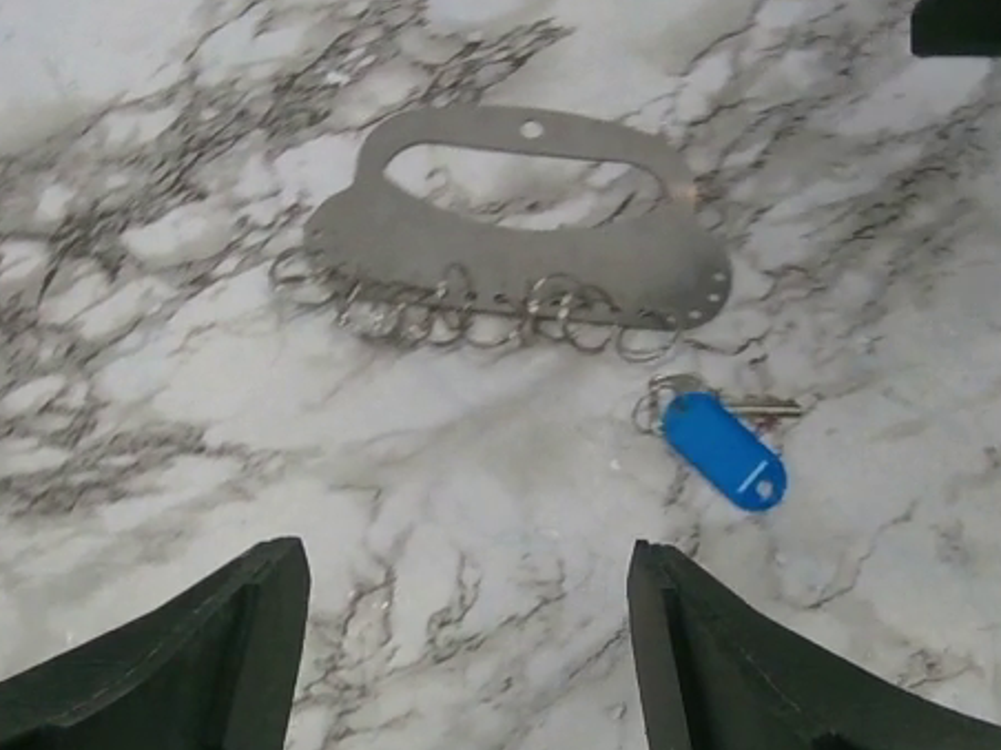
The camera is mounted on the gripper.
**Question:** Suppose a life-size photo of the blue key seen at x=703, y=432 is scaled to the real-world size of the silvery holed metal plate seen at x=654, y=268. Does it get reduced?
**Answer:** No

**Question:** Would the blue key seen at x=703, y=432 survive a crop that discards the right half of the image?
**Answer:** No

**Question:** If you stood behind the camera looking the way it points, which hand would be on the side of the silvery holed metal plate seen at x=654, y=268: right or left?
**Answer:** Right

